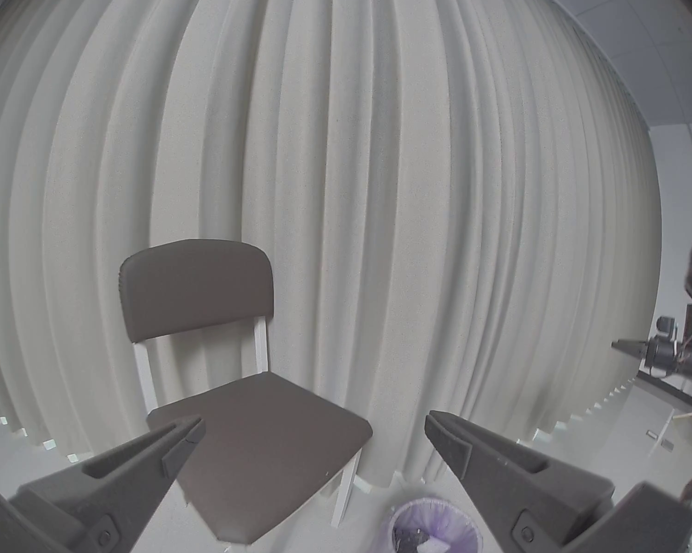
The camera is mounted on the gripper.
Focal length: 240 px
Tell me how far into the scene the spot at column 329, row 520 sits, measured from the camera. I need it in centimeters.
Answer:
The picture puts the spot at column 329, row 520 at a depth of 51.9 cm.
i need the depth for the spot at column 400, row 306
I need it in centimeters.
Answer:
Looking through the camera, the spot at column 400, row 306 is about 63.8 cm away.
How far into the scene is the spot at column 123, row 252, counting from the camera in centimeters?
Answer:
The picture puts the spot at column 123, row 252 at a depth of 42.7 cm.
